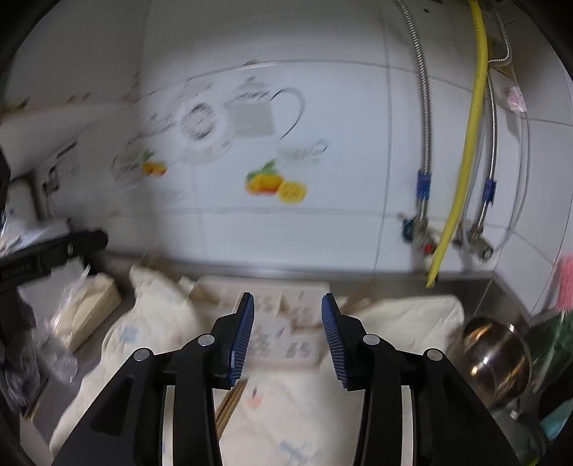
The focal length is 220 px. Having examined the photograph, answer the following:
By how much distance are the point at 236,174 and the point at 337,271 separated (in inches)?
9.79

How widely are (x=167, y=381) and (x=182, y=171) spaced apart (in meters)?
0.378

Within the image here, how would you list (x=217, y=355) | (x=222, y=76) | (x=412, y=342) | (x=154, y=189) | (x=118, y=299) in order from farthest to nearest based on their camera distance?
(x=118, y=299) → (x=154, y=189) → (x=412, y=342) → (x=222, y=76) → (x=217, y=355)

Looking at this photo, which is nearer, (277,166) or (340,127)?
(340,127)

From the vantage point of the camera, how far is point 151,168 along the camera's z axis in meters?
0.361

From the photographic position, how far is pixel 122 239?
458mm

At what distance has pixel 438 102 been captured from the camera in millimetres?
236

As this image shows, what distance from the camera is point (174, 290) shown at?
42.1 centimetres

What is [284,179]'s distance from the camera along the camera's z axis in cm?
34.3

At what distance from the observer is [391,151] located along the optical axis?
11.57 inches

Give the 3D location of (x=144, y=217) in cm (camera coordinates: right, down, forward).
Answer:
(-31.5, -5.8, 41.6)

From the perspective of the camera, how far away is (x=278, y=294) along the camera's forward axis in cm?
32.8

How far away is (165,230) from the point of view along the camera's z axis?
1.381ft

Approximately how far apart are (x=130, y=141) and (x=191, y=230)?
24.3 centimetres

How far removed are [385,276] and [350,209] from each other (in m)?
0.144

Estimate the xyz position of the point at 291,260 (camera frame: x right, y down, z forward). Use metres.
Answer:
(0.010, 0.031, 0.409)

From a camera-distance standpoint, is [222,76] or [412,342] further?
[412,342]

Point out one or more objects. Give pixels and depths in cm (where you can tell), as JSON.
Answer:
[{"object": "basket", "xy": [276, 323], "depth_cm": 26.9}, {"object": "steel bowl", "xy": [496, 362]}, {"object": "yellow hose", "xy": [466, 143]}]
